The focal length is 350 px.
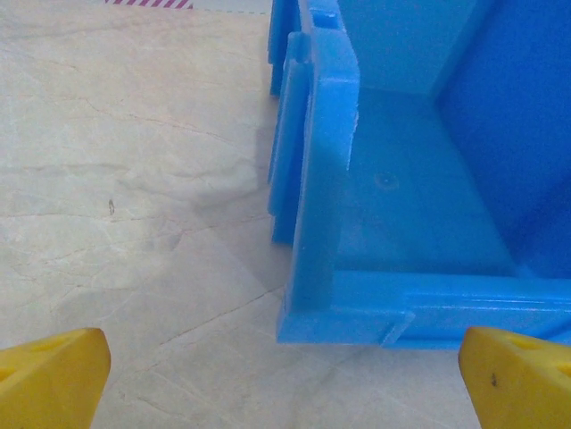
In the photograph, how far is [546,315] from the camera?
0.129 metres

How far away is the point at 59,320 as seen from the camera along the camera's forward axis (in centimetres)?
14.7

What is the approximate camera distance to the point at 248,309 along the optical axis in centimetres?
16.2

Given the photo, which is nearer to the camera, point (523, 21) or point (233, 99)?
point (523, 21)

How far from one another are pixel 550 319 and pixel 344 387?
84 mm

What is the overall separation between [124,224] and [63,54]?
18.3 cm

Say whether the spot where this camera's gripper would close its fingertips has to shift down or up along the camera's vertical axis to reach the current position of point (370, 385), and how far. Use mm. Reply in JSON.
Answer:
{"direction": "down", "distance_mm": 37}

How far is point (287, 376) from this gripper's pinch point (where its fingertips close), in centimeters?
6.2

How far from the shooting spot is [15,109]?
225 millimetres

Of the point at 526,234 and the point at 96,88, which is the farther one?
the point at 96,88

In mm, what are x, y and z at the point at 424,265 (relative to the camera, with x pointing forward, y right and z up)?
(187, 77, -27)

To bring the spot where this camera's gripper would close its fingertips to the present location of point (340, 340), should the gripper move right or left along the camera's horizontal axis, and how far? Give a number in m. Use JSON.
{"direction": "right", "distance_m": 0.021}

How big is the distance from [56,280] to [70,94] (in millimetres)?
149

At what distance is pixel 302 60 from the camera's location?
108 millimetres

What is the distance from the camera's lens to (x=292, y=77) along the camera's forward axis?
4.30 inches

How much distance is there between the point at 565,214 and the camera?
187mm

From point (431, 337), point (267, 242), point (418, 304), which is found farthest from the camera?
point (267, 242)

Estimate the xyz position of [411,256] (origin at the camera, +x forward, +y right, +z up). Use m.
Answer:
(0.190, 0.071, -0.022)

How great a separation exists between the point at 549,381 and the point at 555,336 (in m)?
0.104

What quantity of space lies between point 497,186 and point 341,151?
187 mm

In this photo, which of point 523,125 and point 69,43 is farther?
point 69,43

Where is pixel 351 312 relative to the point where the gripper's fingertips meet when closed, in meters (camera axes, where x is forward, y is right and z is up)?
(0.018, 0.022, 0.005)

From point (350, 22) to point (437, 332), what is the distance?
225 mm

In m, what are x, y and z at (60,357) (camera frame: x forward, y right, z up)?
(0.075, -0.048, -0.031)

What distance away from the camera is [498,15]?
8.72 inches

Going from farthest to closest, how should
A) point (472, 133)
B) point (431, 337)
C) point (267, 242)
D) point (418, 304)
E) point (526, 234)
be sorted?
point (472, 133)
point (526, 234)
point (267, 242)
point (431, 337)
point (418, 304)

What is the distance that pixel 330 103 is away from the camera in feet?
0.289
